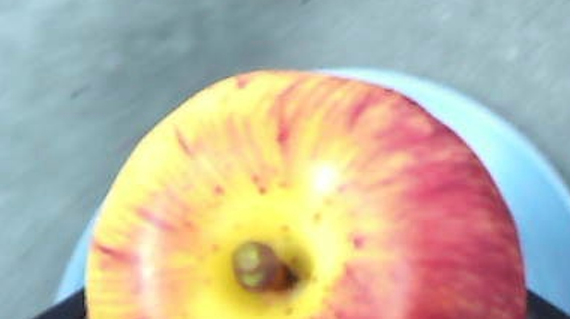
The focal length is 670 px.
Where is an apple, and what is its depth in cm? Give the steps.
Location: (306, 279)
Edges: (88, 302), (522, 279)
Apparent size = sqrt((522 - 88)**2 + (302 - 279)**2) = 435 px
Real size ~ 6.3 cm
Distance = focal length * real size / apparent size = 670 * 6.3 / 435 = 9.7 cm
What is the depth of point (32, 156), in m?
0.325
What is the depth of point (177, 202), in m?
0.096
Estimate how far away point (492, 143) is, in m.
0.265
